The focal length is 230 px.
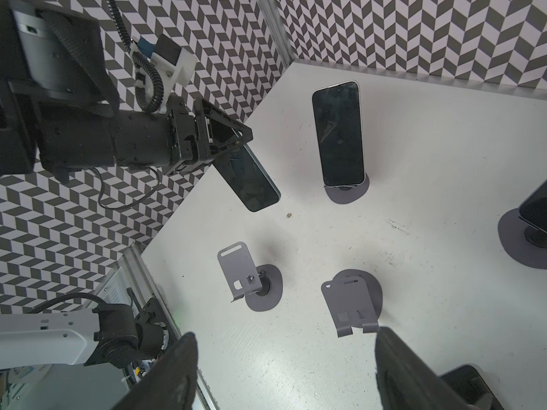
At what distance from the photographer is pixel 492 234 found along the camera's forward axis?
0.312 m

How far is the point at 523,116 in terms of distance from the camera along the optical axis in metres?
0.363

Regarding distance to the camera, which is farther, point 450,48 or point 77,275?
point 77,275

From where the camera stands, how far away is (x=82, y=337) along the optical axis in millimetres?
330

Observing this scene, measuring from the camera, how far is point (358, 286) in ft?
0.934

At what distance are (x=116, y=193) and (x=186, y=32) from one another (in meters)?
0.423

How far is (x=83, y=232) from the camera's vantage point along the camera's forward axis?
61.0cm

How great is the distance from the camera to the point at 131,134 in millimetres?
249

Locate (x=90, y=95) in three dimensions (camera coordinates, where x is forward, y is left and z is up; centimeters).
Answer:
(19.3, 14.7, 8.2)

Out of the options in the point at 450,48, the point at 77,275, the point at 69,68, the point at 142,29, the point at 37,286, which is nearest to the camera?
the point at 69,68

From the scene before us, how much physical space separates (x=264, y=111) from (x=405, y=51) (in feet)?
1.189

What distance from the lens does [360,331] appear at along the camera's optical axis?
1.094 ft

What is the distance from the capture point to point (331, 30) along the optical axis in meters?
0.595

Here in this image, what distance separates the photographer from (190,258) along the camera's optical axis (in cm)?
56.2

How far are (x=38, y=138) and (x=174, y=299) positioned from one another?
1.360 ft

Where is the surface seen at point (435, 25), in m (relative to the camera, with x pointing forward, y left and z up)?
(0.427, -0.297, 0.310)

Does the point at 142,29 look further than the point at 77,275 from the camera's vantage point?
No

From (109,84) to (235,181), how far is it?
7.40 inches

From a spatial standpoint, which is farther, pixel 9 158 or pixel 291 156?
pixel 291 156

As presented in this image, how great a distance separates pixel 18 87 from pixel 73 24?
5.7 centimetres

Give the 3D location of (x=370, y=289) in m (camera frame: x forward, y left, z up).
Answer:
(0.352, -0.153, -0.125)

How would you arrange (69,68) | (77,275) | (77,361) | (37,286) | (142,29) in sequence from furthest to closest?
1. (77,275)
2. (37,286)
3. (142,29)
4. (77,361)
5. (69,68)

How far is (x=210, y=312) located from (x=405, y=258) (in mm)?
381
